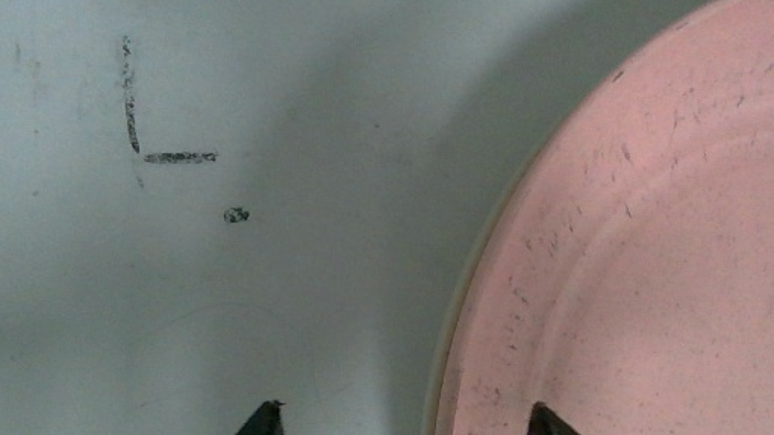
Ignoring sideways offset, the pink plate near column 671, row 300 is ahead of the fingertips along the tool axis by 58 mm.
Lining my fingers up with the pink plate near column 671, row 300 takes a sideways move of 80 mm right.
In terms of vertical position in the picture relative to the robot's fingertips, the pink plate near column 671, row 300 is further up.
